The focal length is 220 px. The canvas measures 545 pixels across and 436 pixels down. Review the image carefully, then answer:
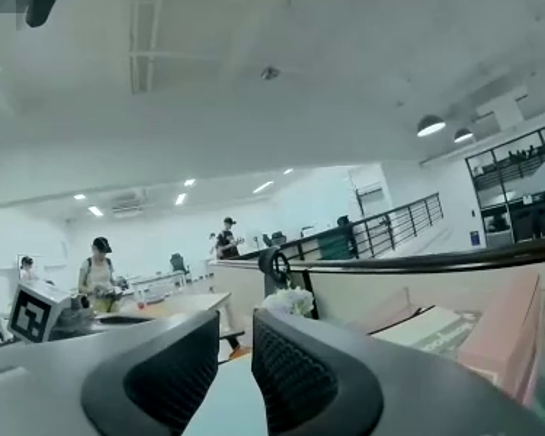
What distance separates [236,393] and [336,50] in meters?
3.62

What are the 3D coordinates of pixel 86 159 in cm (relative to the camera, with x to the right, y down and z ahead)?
(-210.2, -65.8, 189.9)

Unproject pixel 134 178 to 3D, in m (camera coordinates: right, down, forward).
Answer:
(-1.586, -0.455, 2.186)

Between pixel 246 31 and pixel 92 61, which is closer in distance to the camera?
pixel 92 61

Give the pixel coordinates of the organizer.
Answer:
[499, 345]

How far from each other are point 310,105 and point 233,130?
1458 millimetres

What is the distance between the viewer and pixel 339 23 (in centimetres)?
213.5

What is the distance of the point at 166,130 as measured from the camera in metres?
2.39

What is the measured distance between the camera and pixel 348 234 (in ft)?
12.08

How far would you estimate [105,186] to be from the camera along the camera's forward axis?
2.01 m

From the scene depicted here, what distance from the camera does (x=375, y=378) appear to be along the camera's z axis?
6.0 cm

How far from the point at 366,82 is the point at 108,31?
3.80 meters

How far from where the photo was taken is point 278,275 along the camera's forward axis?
1098mm

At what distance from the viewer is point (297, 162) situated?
3.33 m

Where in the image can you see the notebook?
[432, 329]

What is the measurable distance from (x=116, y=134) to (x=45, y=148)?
894mm

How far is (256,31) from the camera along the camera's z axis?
1992mm

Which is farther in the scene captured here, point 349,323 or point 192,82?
point 192,82

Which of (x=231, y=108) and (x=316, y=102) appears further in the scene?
(x=316, y=102)
